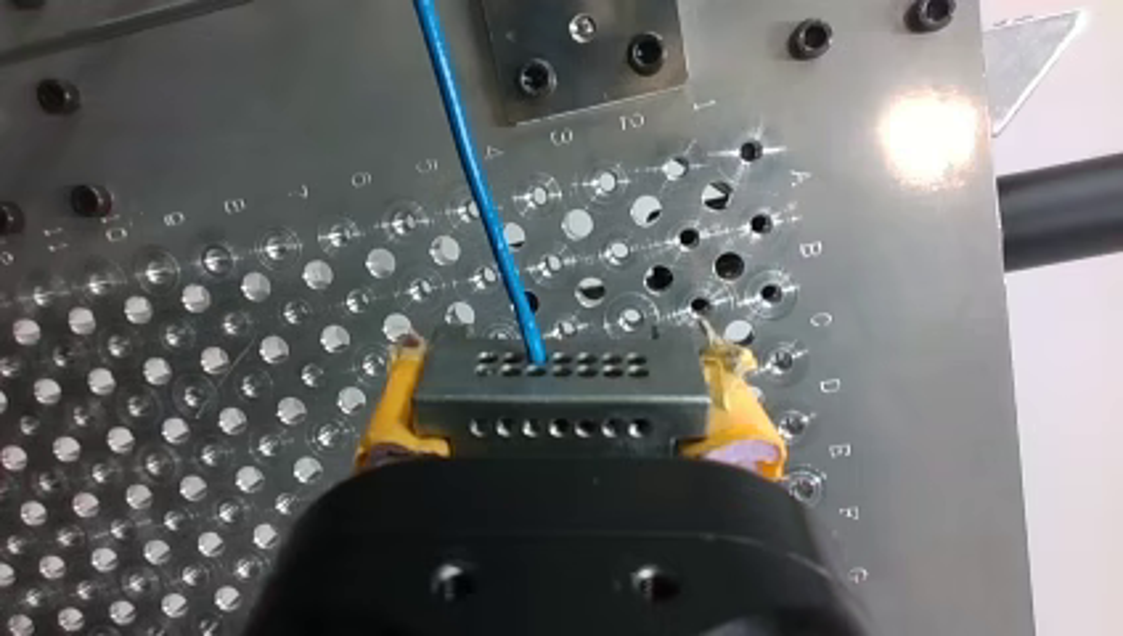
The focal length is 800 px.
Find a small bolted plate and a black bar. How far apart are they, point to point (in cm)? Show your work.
Small bolted plate: pixel (584, 41), depth ≈ 21.8 cm
Black bar: pixel (1060, 215), depth ≈ 25.1 cm
Gap in the image plane ≈ 15.6 cm
Depth gap = 25.1 - 21.8 = 3.3 cm
Straight-line distance = sqrt(gap in the image plane^2 + depth gap^2) = sqrt(15.6^2 + 3.3^2) = 15.9 cm
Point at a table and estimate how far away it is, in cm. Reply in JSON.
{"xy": [199, 398], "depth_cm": 25.8}
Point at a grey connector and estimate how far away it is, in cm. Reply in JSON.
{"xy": [557, 380], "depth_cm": 11.6}
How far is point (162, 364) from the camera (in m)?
0.256
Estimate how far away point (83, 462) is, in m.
0.266
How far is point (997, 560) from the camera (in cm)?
25.8
